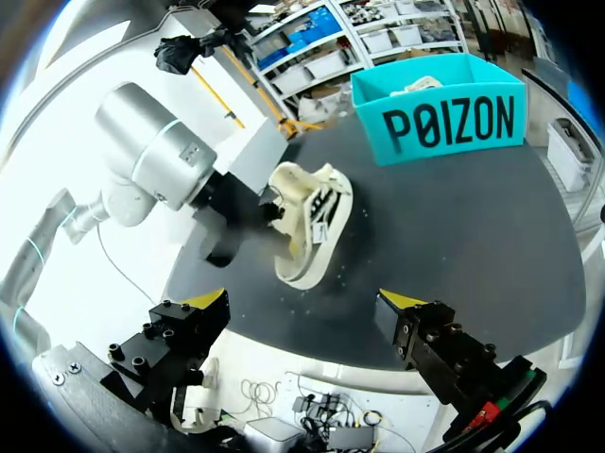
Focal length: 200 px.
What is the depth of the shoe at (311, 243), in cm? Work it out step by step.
Physical span: about 20.2 cm
Endpoints: (311, 173), (311, 288)
Apparent span = 288 - 173 = 115 px
Depth = focal length * physical span / apparent span = 200 * 20.2 / 115 = 35.1 cm
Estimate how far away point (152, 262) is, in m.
1.212
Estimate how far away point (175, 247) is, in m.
1.188
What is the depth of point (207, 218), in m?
0.237
